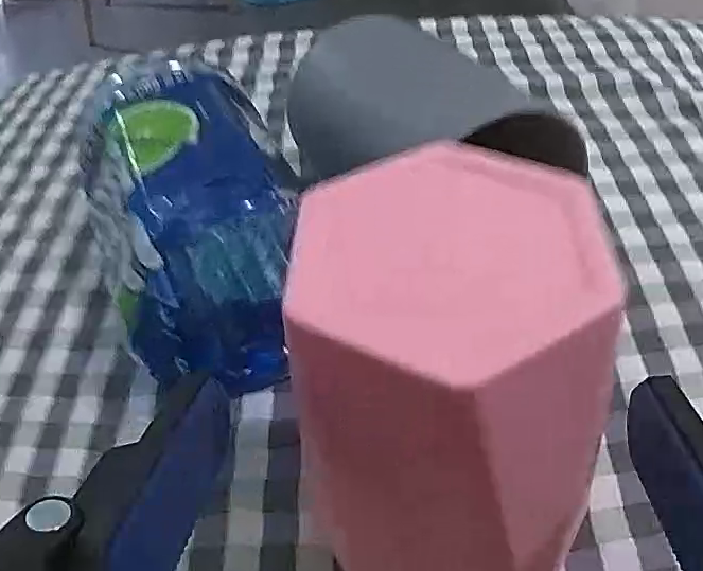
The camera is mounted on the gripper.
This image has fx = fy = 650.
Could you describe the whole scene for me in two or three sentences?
A surface covered with a black, grey and white checked cloth holds a pink hexagonal object in the foreground, with the dark fingers of a gripper on either side of it. Behind it are a grey, rounded cup-like object lying on its side and a clear and blue plastic container with green on its label. A bit of floor shows at the top of the picture.
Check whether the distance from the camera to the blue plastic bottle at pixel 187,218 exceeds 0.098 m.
Yes.
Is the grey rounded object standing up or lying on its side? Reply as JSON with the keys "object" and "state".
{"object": "grey rounded object", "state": "lying on its side"}
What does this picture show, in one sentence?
A pink six-sided object stands between two gripper fingers, with a grey cup-like object and a shiny blue plastic container behind it on a checked cloth.
